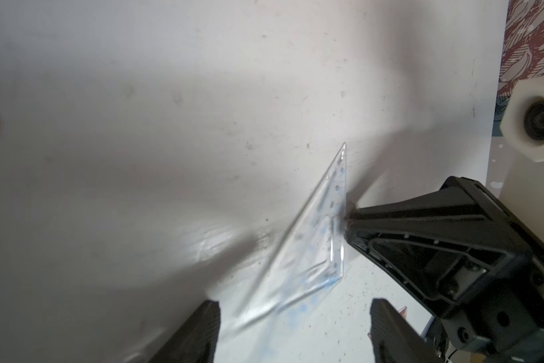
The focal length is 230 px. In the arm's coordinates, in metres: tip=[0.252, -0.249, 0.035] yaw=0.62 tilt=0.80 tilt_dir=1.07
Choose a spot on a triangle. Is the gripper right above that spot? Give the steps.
Triangle: pixel (321, 234)
Going straight down, the gripper lands at: (262, 282)
Error right in the picture ≈ 0.045 m
Error up in the picture ≈ 0.012 m
Picture right, in the arm's axes = (cos(yaw), sin(yaw)) = (cos(0.62), sin(0.62)) = (0.814, 0.581)
Picture up, in the arm's axes = (-sin(yaw), cos(yaw)) = (-0.581, 0.814)
Move = error right × picture right + error up × picture up = 0.045 × (0.814, 0.581) + 0.012 × (-0.581, 0.814) = (0.030, 0.036) m
Goal = tip + move = (0.252, -0.249) + (0.030, 0.036) = (0.282, -0.213) m
Distance to move = √(0.030² + 0.036²) = 0.047 m
Lined up (within 0.02 m)? 0.047 ≥ 0.02, so no
